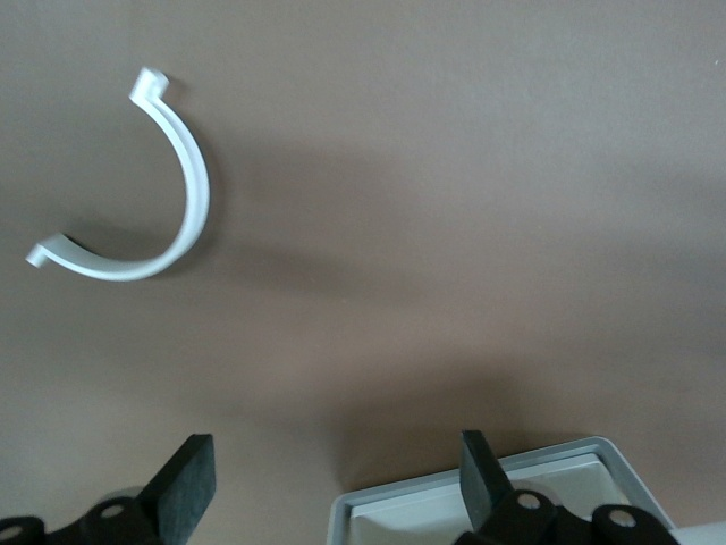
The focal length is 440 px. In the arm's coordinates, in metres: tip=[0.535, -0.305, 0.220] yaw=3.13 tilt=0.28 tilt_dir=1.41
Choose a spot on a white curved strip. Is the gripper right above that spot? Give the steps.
White curved strip: at (57, 249)
Spot straight below the gripper: (364, 255)
Error right in the picture ~ -0.255 m
Error up in the picture ~ 0.014 m
Picture right, in the arm's axes = (cos(yaw), sin(yaw)) = (cos(3.13), sin(3.13)) = (-1.000, 0.012)
Picture up, in the arm's axes = (-sin(yaw), cos(yaw)) = (-0.012, -1.000)
Move = error right * picture right + error up * picture up = -0.255 * (-1.000, 0.012) + 0.014 * (-0.012, -1.000) = (0.255, -0.017) m
Target = tip + move = (0.535, -0.305) + (0.255, -0.017) = (0.790, -0.322) m
Length of the move = sqrt(0.255**2 + (-0.017)**2) = 0.256 m
Lined up (within 0.02 m)? 0.256 >= 0.02, so no
